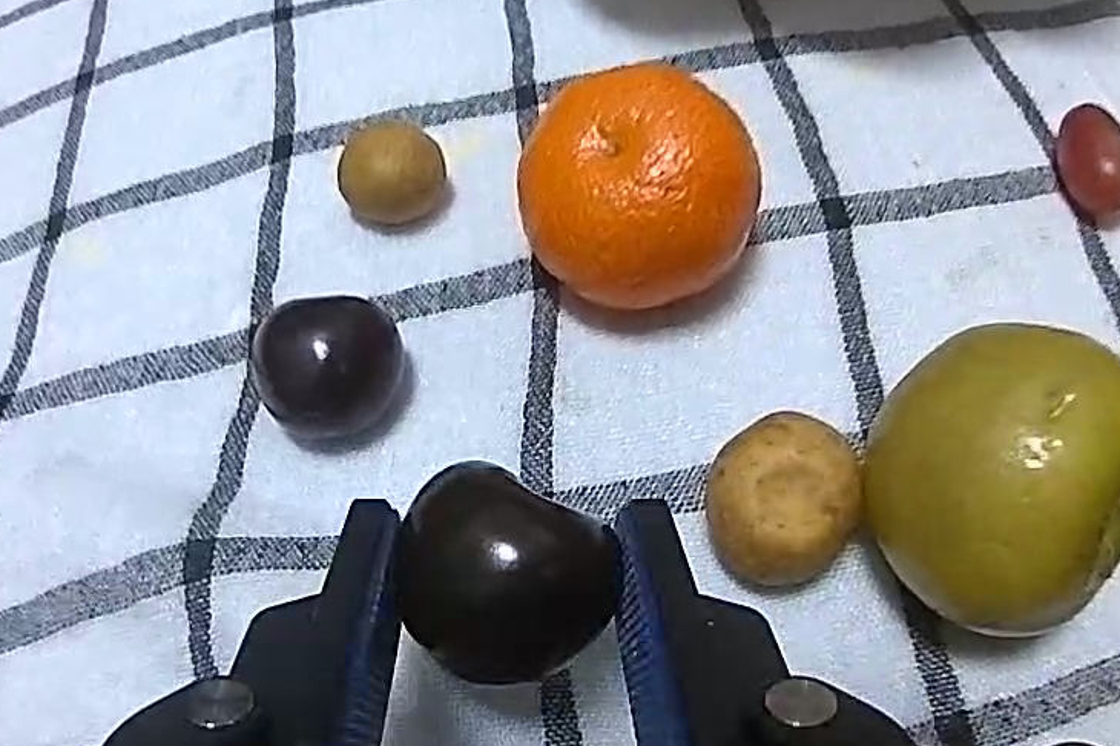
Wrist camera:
Question: If you packed items into a bag while scanning the picture left to right, would the small tan fruit @ 392,172 go in after the loose mandarin @ 637,184?
Answer: no

Question: If the picture were gradually cropped from its left side, which of the green apple or the dark plum would survive longer?
Answer: the green apple

Question: Listing them right to left as the camera sees them, which should I name first, the dark plum or the loose mandarin @ 637,184?
Answer: the loose mandarin

Question: Which way would a fan aimed from the green apple at the small tan fruit @ 392,172 push the air, left or right as seen by the camera?
Answer: left

Question: Would lifting the checked cloth @ 151,9 straight up in the picture leave it on the right side of the image?
Answer: no

